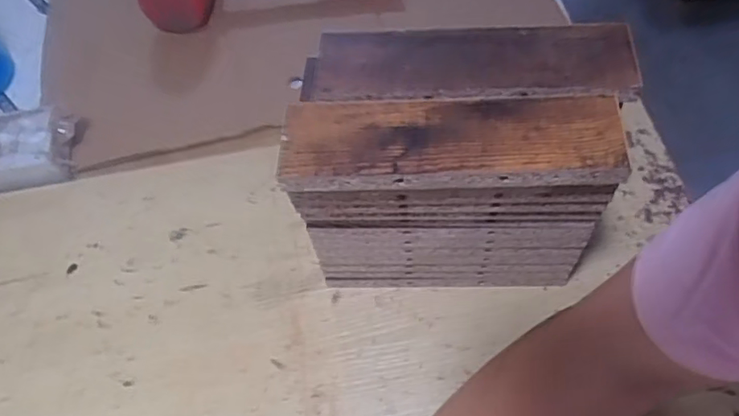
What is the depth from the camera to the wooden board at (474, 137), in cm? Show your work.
Edge pixels: (279, 148), (627, 143)
True span across the view ≈ 22.1 cm
Apparent span = √((627 - 279)² + (148 - 143)²) = 348 px
Focal length ≈ 590 px
Distance = focal length · true span / apparent span = 590 · 22.1 / 348 = 37.5 cm
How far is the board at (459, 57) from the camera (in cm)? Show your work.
Edge pixels: (318, 63), (635, 59)
True span across the view ≈ 21.5 cm
Apparent span = √((635 - 318)² + (63 - 59)²) = 317 px
Distance = focal length · true span / apparent span = 590 · 21.5 / 317 = 40.0 cm
